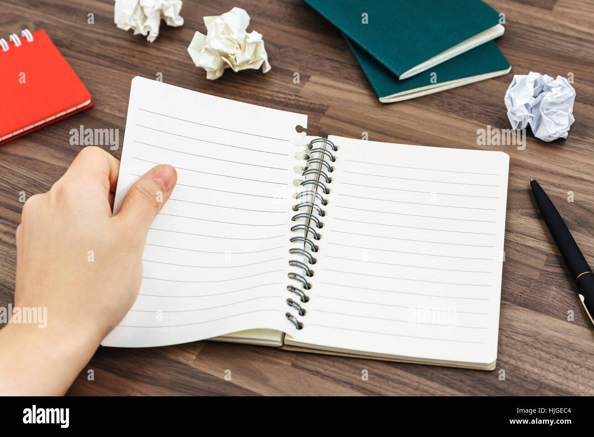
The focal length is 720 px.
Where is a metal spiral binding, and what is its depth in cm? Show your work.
Location: (311, 220)
Edge pixels: (295, 327), (322, 138)
Apparent size = sqrt((322 - 295)^2 + (327 - 138)^2) = 191 px
Real size ≈ 11.4 cm
Depth = focal length * real size / apparent size = 720 * 11.4 / 191 = 43.0 cm
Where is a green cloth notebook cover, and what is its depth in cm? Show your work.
Location: (436, 75)
Edge pixels: (369, 79), (508, 65)
Apparent size = sqrt((508 - 369)^2 + (79 - 65)^2) = 140 px
Real size ≈ 9.7 cm
Depth = focal length * real size / apparent size = 720 * 9.7 / 140 = 49.9 cm
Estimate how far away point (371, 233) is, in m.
0.421
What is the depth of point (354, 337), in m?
0.393
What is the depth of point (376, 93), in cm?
49.3
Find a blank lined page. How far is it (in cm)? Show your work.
Location: (209, 215)
Edge pixels: (205, 336), (212, 96)
Apparent size = sqrt((212 - 205)^2 + (336 - 96)^2) = 240 px
Real size ≈ 13.9 cm
Depth = focal length * real size / apparent size = 720 * 13.9 / 240 = 41.7 cm
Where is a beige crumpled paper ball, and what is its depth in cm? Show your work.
Location: (228, 45)
Edge pixels: (188, 45), (263, 45)
Apparent size = 263 - 188 = 75 px
Real size ≈ 5.1 cm
Depth = focal length * real size / apparent size = 720 * 5.1 / 75 = 49.0 cm
